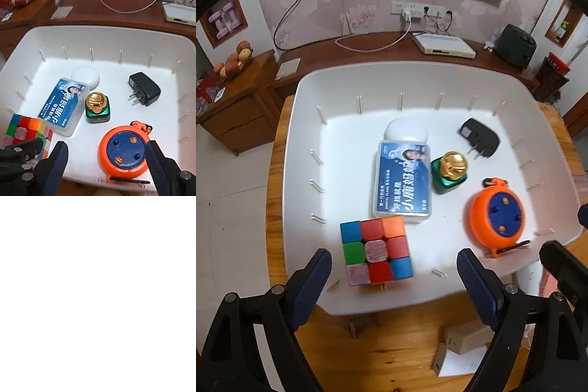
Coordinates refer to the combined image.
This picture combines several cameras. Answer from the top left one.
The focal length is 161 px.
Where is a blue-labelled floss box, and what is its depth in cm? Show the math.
Position in the image: (66, 106)
Edge pixels: (48, 96), (82, 114)
Span in the image = sqrt((82 - 48)^2 + (114 - 96)^2) = 38 px
Actual span ≈ 6.2 cm
Depth = focal length * actual span / span in the image = 161 * 6.2 / 38 = 26.3 cm
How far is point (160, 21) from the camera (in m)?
0.874
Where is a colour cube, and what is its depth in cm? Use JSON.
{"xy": [27, 129], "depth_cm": 20.1}
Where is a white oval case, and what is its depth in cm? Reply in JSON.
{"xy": [85, 75], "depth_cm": 28.6}
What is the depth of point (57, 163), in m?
0.094
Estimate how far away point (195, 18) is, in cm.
83.9
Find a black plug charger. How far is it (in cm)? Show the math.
Position in the image: (144, 87)
Edge pixels: (129, 77), (153, 102)
Span in the image = sqrt((153 - 129)^2 + (102 - 77)^2) = 35 px
Actual span ≈ 6.1 cm
Depth = focal length * actual span / span in the image = 161 * 6.1 / 35 = 28.1 cm
